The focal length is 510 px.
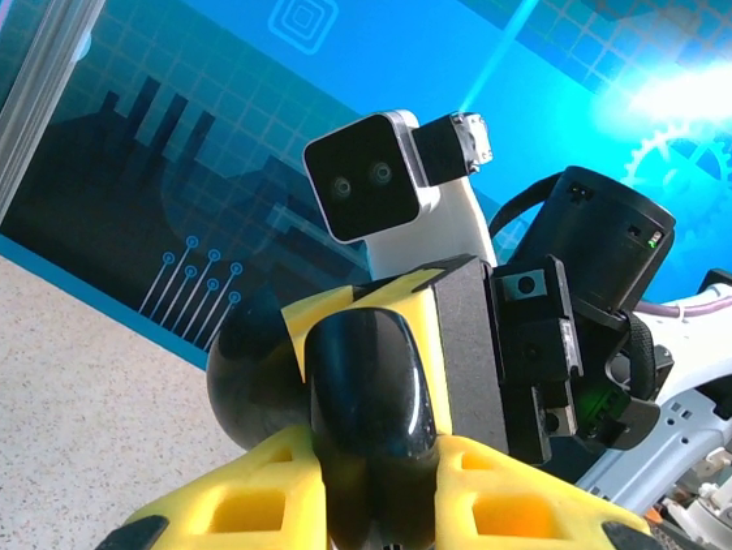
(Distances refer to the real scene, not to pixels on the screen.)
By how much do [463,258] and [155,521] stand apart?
112mm

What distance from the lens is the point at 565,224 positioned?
228 millimetres

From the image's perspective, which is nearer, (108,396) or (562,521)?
(562,521)

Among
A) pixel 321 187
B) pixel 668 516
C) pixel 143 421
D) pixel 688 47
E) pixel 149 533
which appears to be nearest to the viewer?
pixel 149 533

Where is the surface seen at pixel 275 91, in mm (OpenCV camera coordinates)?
(-122, -248, 689)

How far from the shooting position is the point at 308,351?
0.294 feet

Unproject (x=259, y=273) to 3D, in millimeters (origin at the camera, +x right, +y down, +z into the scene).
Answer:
(-153, -3, 739)

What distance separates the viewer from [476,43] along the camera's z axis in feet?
2.19

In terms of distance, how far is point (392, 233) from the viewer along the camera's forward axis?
0.653 ft

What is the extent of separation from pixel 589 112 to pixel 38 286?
76.4 cm

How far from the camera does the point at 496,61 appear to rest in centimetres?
67.0

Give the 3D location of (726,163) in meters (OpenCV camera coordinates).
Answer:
(0.500, -0.155, 0.688)

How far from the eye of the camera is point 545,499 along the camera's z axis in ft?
0.22

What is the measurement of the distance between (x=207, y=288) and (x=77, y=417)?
284mm

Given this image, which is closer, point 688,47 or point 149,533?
point 149,533

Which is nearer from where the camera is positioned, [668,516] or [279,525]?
[279,525]

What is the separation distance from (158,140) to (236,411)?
681 mm

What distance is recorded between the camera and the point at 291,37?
2.212 feet

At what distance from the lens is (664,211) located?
215 millimetres

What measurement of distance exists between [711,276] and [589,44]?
38.7cm

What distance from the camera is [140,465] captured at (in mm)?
483

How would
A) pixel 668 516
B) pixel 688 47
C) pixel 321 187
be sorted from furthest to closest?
pixel 668 516 → pixel 688 47 → pixel 321 187

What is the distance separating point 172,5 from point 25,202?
1.144 feet
